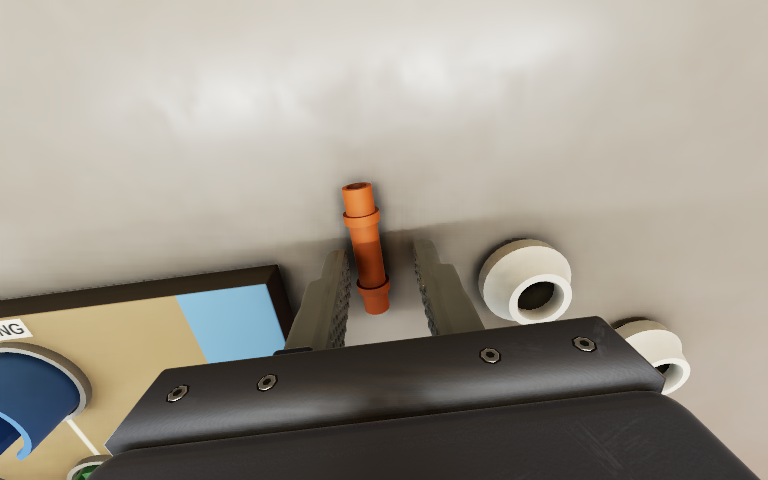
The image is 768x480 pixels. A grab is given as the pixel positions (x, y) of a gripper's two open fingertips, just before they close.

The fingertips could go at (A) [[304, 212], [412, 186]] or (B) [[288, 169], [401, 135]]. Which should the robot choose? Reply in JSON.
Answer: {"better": "A", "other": "misses"}

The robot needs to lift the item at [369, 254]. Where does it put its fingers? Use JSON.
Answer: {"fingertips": [[335, 251], [400, 242]]}

